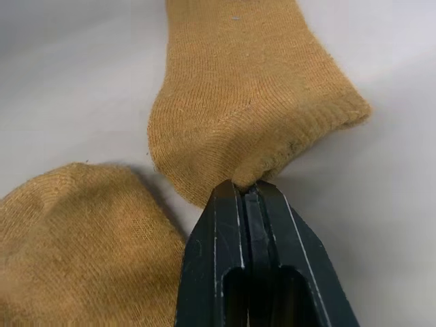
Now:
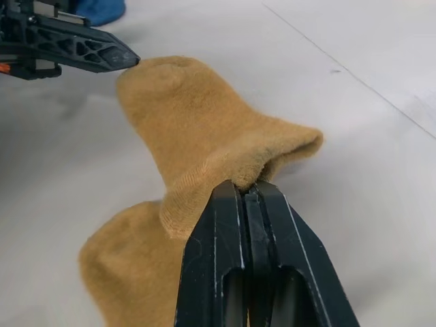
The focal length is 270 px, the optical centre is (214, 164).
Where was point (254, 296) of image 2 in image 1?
on the gripper
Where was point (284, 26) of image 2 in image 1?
out of view
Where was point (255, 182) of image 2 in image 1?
on the gripper
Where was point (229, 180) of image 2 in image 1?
moved
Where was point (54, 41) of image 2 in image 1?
out of view
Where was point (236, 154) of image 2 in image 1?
moved
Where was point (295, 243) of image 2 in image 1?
on the gripper
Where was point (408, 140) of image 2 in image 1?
out of view
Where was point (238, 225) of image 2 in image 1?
on the gripper
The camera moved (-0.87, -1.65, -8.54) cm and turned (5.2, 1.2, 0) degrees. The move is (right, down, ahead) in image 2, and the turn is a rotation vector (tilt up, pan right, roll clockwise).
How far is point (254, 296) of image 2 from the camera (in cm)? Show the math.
In image 1: it moves with the camera, so can't triangulate
Depth by eye: about 6.1 cm
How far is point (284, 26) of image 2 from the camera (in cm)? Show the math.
In image 1: out of view, so can't triangulate
Depth by eye: about 30.1 cm
